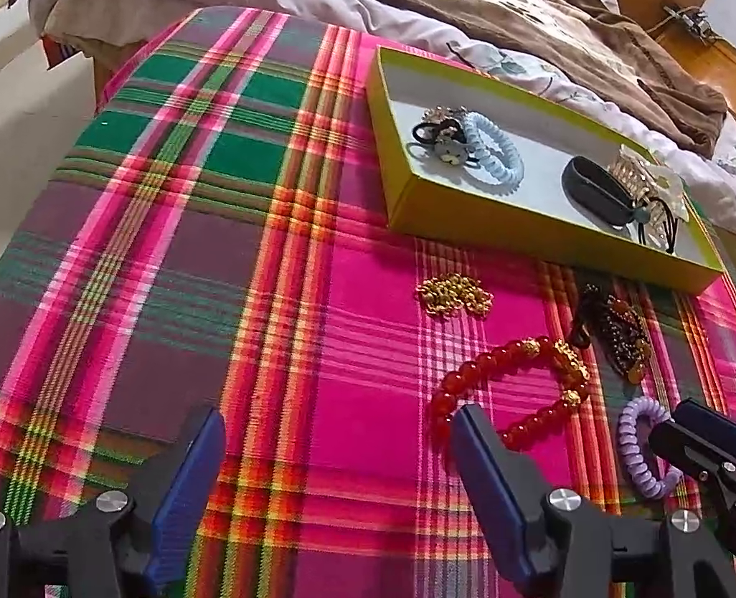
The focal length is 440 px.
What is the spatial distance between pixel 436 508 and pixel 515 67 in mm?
688

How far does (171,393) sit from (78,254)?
0.234 feet

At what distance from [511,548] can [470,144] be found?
224mm

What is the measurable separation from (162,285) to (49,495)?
0.286 ft

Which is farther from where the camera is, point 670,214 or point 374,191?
point 670,214

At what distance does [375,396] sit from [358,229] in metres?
0.08

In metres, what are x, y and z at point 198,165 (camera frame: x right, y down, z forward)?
(-0.081, -0.064, 0.194)

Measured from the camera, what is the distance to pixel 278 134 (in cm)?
22.6

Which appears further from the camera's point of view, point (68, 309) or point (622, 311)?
point (622, 311)

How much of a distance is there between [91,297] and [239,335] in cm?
5.9

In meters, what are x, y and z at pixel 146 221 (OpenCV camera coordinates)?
(-0.093, -0.033, 0.167)

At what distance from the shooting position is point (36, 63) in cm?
95.7

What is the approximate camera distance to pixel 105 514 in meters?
0.07

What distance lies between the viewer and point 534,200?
26.6 cm

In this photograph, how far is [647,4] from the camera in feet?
4.93

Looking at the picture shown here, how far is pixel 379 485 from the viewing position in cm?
13.8

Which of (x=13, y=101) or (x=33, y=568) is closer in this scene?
(x=33, y=568)

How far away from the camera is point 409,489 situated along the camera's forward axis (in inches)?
5.51

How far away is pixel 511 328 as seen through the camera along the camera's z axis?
19.8 cm

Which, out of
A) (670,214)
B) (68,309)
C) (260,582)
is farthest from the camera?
(670,214)

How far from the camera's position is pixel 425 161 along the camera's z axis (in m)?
0.25

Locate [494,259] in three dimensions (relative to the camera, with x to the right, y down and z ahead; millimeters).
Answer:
(66, -20, 222)

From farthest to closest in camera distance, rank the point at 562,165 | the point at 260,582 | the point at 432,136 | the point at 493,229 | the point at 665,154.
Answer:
the point at 665,154 > the point at 562,165 > the point at 432,136 > the point at 493,229 > the point at 260,582
